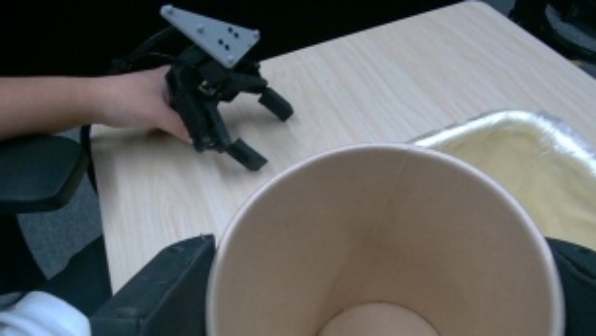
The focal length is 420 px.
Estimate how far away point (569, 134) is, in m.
0.25
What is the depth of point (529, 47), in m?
0.57
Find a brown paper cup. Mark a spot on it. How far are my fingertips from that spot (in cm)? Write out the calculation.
Where the fingertips would meet: pixel (366, 255), depth ≈ 11.2 cm
Brown paper cup: pixel (387, 294), depth ≈ 16.5 cm
Forward = object depth − fingertip depth = 16.5 − 11.2 = 5.3 cm
Right of the fingertips ≈ 1.2 cm
Down from the fingertips ≈ 1.8 cm
Straight-line distance = √(forward² + right² + down²) = √(5.3² + 1.2² + 1.8²) = 5.7 cm
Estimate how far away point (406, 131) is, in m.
0.49
